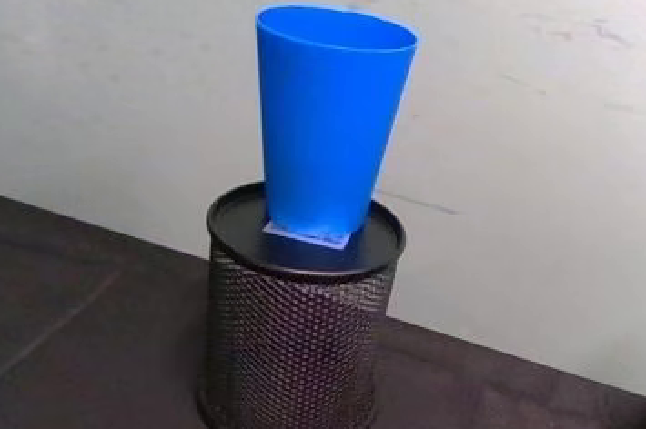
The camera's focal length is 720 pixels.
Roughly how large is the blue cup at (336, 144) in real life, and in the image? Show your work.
Real size ~ 9.6 cm
Opposite edges: (336, 9), (336, 237)
Apparent size = 237 - 9 = 228 px
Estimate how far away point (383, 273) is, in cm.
29.0
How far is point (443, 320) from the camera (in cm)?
73.7
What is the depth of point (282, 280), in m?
0.274
